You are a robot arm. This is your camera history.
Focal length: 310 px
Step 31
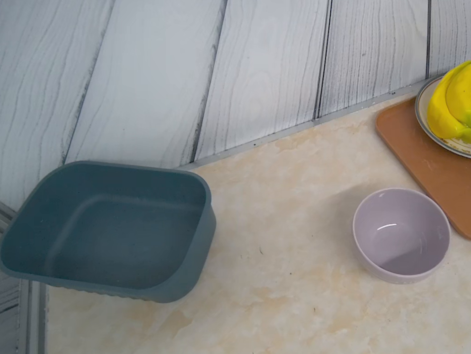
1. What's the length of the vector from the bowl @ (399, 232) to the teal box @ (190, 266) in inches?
10.3 inches
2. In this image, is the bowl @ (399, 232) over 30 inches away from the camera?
No
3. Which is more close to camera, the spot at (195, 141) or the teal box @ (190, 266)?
The teal box @ (190, 266)
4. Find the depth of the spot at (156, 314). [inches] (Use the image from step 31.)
15.7 inches
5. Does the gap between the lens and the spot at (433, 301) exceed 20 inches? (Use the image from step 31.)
No
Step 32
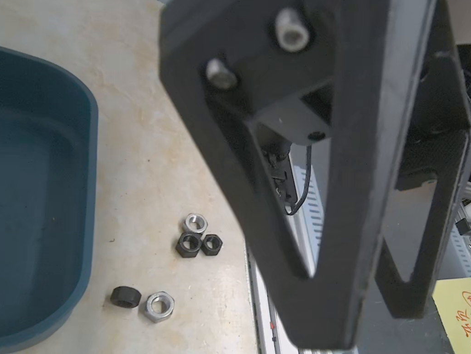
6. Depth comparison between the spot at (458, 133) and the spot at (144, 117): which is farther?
The spot at (144, 117)
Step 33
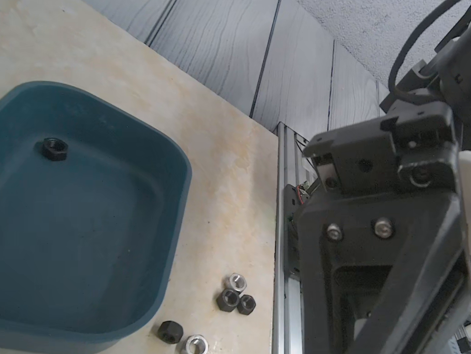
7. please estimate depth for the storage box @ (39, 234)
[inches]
12.9 inches
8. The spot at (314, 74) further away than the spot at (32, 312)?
Yes
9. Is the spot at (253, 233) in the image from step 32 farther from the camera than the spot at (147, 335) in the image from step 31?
No
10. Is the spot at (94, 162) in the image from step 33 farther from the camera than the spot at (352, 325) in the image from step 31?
Yes
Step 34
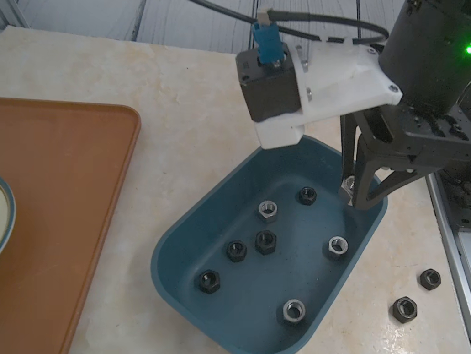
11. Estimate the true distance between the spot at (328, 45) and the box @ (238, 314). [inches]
9.6 inches
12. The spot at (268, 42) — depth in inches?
7.2 inches
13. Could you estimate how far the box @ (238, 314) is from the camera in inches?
12.1 inches
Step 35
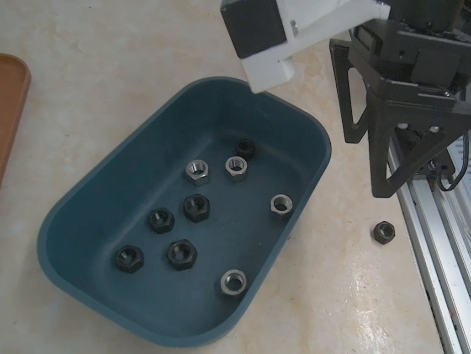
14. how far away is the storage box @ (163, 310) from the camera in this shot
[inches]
10.8 inches
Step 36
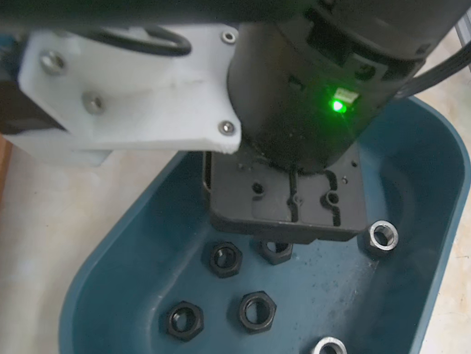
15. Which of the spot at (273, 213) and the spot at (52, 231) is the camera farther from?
The spot at (52, 231)
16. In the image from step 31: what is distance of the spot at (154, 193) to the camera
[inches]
19.7 inches
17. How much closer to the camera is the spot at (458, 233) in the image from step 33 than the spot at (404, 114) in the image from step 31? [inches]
16.2 inches
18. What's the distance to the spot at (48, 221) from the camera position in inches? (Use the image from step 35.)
10.2 inches
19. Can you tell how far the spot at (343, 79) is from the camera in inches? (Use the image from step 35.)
9.9 inches
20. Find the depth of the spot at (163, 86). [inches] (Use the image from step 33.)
22.9 inches
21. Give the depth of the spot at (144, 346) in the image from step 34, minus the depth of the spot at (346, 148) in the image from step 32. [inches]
9.4 inches
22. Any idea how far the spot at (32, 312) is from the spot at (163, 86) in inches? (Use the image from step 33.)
15.3 inches
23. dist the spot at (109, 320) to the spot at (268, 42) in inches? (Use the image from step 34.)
11.0 inches
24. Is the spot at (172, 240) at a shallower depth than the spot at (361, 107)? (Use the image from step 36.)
No
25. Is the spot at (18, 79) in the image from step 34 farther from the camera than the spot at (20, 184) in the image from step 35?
Yes
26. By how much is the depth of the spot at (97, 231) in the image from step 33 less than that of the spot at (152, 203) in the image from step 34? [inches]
2.2 inches
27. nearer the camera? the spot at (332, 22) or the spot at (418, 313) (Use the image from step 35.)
The spot at (332, 22)
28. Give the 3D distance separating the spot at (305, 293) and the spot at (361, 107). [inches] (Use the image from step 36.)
5.9 inches
